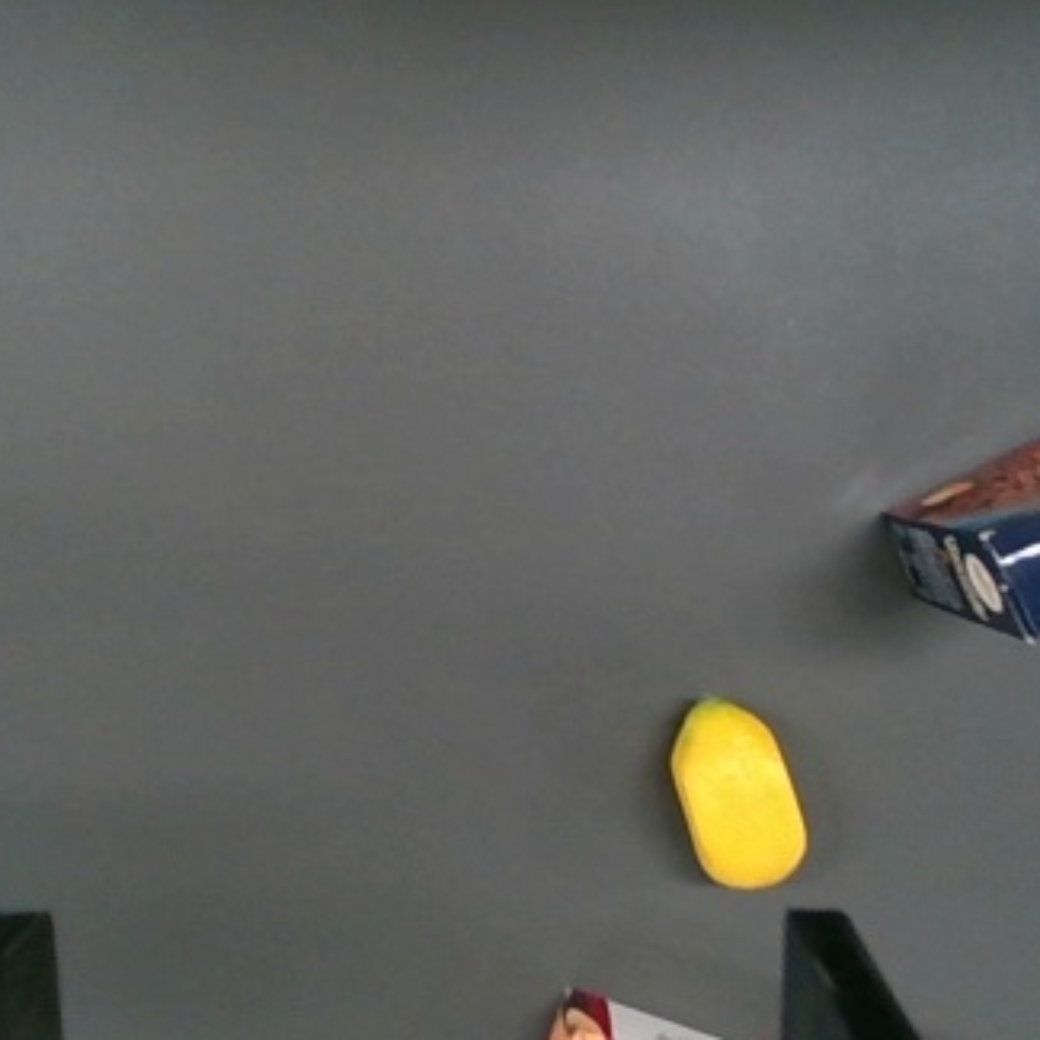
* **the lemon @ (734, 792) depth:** 52 cm
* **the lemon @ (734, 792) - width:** 5 cm
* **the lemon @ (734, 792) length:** 8 cm
